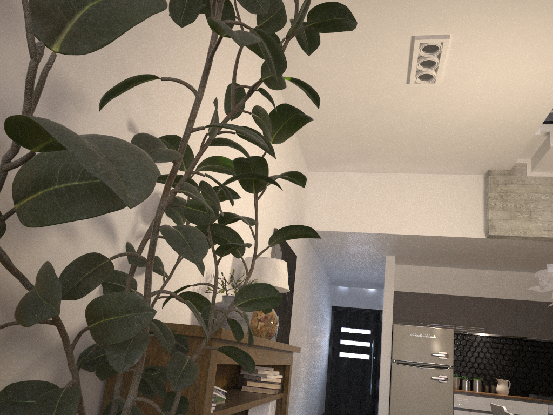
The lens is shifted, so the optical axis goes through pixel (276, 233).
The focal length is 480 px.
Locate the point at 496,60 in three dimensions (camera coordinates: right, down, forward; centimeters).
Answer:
(176, -139, 382)

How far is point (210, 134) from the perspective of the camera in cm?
140

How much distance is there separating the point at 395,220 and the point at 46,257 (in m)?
5.11

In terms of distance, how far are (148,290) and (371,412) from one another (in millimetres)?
9841

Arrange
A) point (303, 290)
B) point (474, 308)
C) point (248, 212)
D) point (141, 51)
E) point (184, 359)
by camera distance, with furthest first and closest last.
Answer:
point (474, 308)
point (303, 290)
point (248, 212)
point (141, 51)
point (184, 359)

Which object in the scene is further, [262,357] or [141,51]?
[262,357]

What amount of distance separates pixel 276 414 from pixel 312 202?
345cm

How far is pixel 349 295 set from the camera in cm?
1054

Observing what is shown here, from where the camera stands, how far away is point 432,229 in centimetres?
595

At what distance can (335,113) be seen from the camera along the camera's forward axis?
4902 mm

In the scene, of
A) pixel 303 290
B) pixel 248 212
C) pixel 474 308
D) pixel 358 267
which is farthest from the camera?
pixel 358 267

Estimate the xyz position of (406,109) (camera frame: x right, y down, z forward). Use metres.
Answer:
(1.28, -1.22, 4.68)

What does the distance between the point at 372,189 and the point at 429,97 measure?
6.36 ft

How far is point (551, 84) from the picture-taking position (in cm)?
405

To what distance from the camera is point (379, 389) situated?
22.2 feet

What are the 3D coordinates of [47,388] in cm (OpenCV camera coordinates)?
(-49, 33, 101)

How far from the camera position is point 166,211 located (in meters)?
2.25

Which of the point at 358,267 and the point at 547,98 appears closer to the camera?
the point at 547,98

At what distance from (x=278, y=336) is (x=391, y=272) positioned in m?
2.85

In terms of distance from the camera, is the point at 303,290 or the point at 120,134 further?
the point at 303,290

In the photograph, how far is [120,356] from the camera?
0.94m

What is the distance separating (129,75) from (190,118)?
106cm

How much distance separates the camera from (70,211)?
0.65 metres
